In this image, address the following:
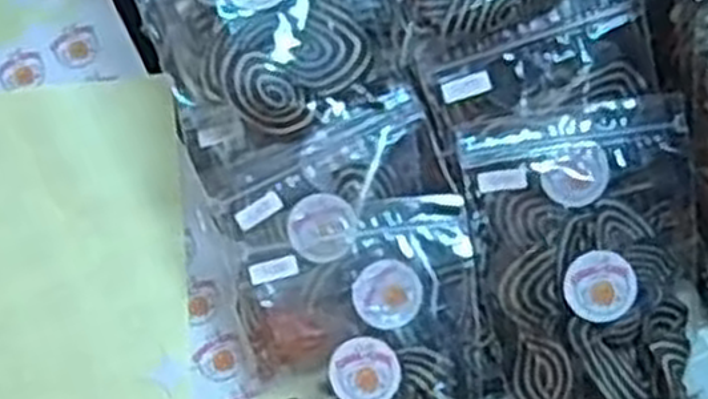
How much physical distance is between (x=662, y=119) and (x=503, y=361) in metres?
0.12

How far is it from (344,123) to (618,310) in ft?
0.46

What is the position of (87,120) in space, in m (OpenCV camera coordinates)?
(-0.133, -0.039, 0.534)

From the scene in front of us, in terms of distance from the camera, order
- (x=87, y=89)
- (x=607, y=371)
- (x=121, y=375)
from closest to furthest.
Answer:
(x=607, y=371), (x=121, y=375), (x=87, y=89)

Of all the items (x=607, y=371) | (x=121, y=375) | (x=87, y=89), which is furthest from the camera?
(x=87, y=89)

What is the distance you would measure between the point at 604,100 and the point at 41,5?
295 mm

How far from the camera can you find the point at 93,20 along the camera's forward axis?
55.0cm

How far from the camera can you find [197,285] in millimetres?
505

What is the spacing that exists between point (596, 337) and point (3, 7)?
34.8 centimetres

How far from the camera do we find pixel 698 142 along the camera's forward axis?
0.45 m

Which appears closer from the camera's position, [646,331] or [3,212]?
[646,331]

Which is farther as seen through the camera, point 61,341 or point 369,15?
point 61,341

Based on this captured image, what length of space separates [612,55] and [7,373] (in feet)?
1.02

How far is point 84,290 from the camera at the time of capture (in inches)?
20.00

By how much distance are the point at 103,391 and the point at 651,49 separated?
289 millimetres

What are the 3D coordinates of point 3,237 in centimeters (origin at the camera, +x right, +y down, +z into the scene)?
(-17.1, 1.9, 52.3)

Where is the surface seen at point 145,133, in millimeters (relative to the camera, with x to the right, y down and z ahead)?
(-103, -33, 531)

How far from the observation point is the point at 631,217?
447 millimetres

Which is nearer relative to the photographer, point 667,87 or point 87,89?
point 667,87

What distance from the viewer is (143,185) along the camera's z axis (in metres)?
0.52

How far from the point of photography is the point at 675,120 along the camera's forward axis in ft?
1.46

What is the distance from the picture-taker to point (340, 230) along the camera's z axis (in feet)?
1.47

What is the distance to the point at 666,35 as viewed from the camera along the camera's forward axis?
44.7cm
